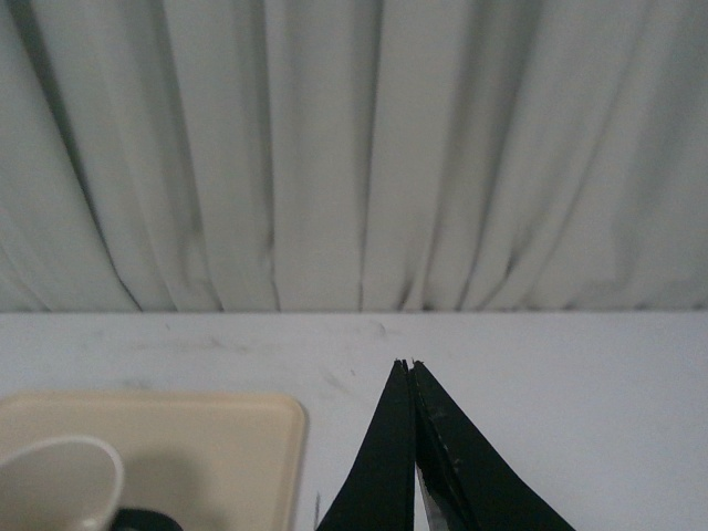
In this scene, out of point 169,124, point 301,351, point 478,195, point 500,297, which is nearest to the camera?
point 169,124

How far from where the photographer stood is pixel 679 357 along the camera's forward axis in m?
0.485

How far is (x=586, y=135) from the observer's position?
1.308ft

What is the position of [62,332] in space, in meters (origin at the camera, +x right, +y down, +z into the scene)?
(-0.354, 0.075, 0.529)

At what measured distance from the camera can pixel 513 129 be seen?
40.0 cm

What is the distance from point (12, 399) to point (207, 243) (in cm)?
23.9

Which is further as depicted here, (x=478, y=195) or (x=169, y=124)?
(x=478, y=195)

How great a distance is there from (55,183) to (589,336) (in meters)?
0.604

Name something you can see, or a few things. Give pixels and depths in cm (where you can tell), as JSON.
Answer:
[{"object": "handle", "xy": [138, 520]}, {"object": "plate", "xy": [222, 444], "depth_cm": 38.4}]

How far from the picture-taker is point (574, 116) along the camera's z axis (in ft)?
1.275

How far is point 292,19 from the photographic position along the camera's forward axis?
1.128ft

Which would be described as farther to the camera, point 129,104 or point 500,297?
point 500,297

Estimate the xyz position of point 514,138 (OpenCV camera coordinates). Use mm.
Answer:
(147, -121, 403)

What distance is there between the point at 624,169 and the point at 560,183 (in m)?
0.068

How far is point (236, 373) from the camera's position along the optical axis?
1.530ft

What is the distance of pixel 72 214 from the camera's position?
0.461m

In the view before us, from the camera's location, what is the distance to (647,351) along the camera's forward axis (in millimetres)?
494

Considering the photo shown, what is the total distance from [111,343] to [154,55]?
32.1 cm
